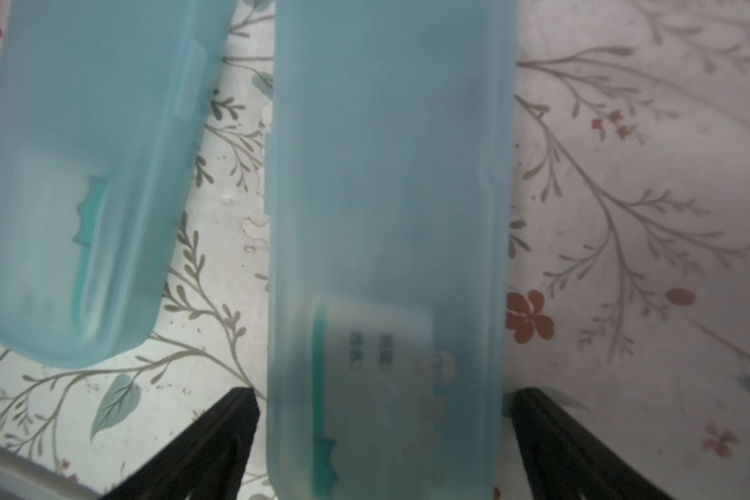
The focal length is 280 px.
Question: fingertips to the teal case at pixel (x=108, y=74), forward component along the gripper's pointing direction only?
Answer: about 52 mm

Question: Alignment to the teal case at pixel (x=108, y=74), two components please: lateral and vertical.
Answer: left by 100 mm and up by 95 mm

